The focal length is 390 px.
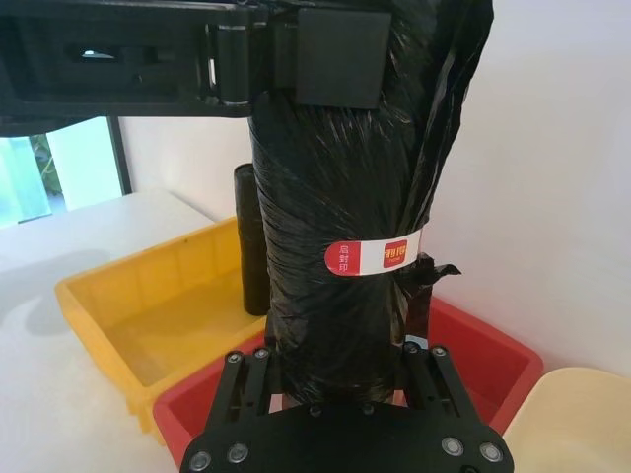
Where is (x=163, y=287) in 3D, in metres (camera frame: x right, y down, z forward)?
(-0.170, 0.057, 0.438)

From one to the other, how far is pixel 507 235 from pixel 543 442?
0.552 ft

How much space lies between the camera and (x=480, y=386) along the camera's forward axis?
0.340 metres

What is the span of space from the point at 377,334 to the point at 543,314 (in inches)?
9.79

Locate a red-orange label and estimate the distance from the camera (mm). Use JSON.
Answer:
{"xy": [380, 255], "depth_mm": 99}

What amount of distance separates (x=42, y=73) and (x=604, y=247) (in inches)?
12.00

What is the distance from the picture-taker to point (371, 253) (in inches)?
3.85

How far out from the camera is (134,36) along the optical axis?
72 millimetres

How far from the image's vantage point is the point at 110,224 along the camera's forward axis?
60.5cm

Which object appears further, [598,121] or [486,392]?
[486,392]

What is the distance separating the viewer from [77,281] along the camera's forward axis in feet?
1.204

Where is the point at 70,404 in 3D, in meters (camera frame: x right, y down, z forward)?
(-0.211, 0.145, 0.333)

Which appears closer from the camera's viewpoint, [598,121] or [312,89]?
[312,89]

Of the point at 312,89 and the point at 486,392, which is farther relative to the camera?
the point at 486,392

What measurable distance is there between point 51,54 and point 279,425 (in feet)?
0.333

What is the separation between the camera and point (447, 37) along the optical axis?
7.4cm

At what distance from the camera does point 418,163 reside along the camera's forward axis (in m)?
0.087

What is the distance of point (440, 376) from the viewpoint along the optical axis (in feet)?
0.438
